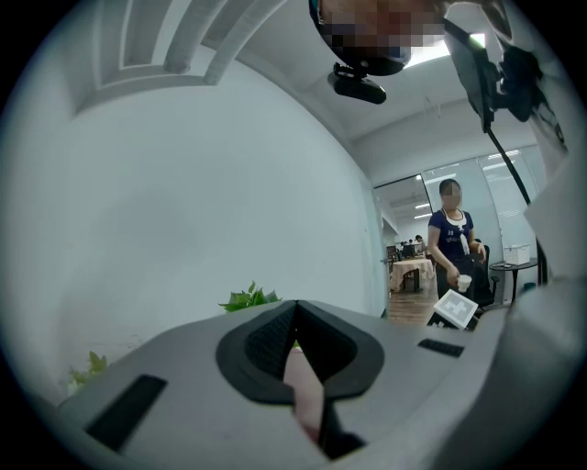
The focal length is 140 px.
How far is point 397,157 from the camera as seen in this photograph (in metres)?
1.92

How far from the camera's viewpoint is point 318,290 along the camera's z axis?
0.73 meters

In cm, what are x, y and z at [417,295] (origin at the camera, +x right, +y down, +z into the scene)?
(261.6, 132.2, 223.6)

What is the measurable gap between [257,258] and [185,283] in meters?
0.25

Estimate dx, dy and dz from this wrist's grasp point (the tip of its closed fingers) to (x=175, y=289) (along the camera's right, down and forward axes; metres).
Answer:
(-0.337, 0.101, 0.184)

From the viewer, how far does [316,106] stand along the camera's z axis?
157.1cm

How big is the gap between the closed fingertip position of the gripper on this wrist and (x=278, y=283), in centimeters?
47.4

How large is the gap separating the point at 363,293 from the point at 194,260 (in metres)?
1.43

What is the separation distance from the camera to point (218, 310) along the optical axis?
366 millimetres

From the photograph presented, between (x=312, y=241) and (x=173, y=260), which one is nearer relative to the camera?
(x=173, y=260)

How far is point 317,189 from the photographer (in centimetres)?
91.2

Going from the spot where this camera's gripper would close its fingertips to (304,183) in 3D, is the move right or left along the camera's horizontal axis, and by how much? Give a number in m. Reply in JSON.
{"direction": "right", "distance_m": 0.050}

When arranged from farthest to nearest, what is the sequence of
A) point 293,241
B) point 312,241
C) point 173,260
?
point 312,241 → point 293,241 → point 173,260

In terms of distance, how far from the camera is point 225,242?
427mm

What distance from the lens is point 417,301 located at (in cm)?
197.6

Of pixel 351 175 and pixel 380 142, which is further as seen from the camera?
pixel 380 142

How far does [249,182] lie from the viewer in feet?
1.73

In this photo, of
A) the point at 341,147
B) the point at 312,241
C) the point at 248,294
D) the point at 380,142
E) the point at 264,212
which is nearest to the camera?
the point at 248,294

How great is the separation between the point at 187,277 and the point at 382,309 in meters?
2.43

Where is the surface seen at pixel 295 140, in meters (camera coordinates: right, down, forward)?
(0.002, -0.626, 0.832)

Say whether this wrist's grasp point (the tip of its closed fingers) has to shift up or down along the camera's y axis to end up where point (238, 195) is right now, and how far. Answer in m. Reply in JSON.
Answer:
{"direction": "up", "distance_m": 0.194}

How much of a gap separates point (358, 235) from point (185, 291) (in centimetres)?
141.0

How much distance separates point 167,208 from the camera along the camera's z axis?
1.016ft

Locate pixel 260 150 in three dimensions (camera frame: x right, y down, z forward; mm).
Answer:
(-167, -404, 599)

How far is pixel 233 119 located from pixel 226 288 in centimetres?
71.7

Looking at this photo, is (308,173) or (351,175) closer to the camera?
(308,173)
